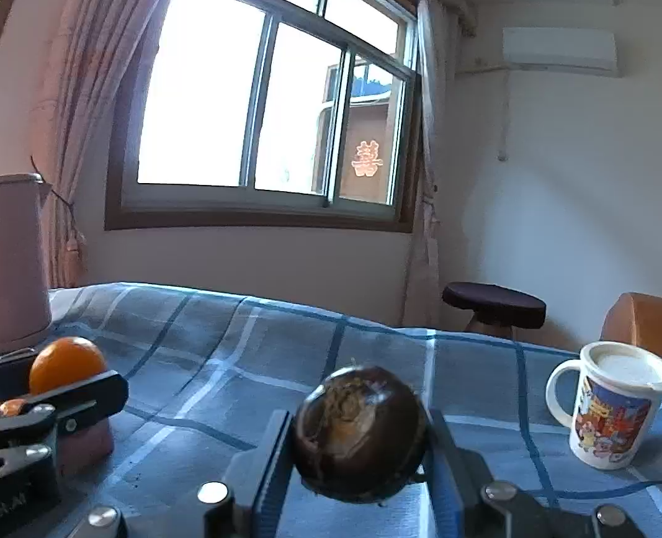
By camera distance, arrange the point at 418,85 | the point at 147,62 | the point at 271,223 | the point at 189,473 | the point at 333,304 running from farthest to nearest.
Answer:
the point at 418,85 → the point at 333,304 → the point at 271,223 → the point at 147,62 → the point at 189,473

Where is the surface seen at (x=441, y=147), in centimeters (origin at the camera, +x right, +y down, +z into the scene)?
(70.9, -81.9, 234.8)

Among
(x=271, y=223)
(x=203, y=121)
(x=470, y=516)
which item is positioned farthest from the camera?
(x=271, y=223)

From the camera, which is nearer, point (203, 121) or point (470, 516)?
point (470, 516)

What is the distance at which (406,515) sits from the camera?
199 mm

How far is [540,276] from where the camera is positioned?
218.4 centimetres

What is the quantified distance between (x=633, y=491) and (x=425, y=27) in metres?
2.522

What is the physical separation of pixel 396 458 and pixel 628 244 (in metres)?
2.437

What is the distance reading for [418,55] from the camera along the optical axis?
2.225 m

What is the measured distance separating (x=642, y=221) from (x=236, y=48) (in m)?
2.341

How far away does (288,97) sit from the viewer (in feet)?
5.594

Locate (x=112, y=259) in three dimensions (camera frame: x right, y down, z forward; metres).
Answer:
(-0.739, -0.054, 1.139)

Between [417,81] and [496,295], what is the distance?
1.474 metres

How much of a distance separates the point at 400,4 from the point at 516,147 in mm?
1213

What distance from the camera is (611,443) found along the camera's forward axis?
0.766ft

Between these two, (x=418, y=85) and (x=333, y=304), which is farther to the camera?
(x=418, y=85)

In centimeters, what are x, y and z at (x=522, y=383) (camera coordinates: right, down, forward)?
(20.1, 11.5, 34.9)

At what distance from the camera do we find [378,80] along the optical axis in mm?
2167

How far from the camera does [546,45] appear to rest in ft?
6.132

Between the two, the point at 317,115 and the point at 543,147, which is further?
the point at 543,147

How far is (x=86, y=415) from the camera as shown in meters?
0.114

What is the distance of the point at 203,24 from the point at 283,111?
58.8 centimetres

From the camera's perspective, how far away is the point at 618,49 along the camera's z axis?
1628mm
